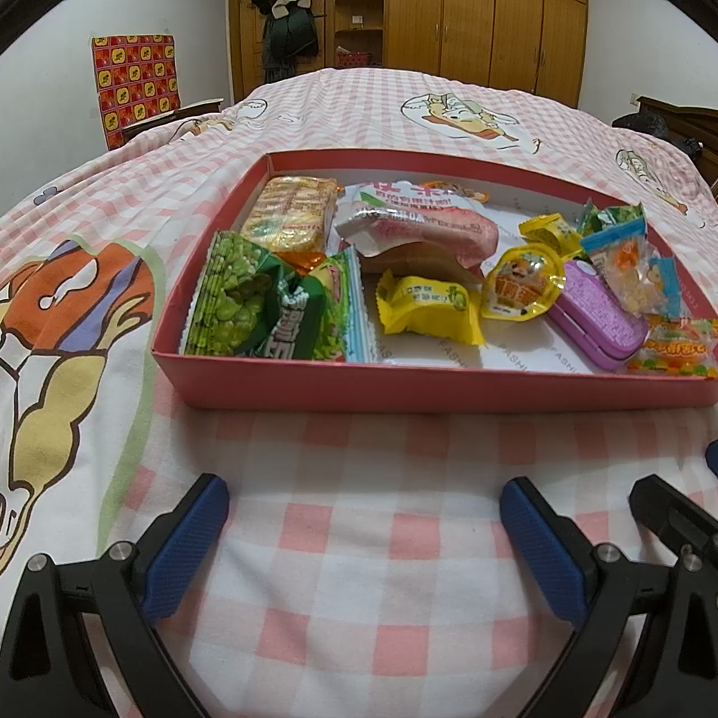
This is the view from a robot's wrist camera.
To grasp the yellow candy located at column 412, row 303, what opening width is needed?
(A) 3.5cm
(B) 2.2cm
(B) 2.2cm

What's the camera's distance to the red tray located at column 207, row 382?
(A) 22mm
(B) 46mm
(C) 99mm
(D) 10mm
(C) 99mm

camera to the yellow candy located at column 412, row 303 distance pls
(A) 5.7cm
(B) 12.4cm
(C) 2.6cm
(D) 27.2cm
(B) 12.4cm

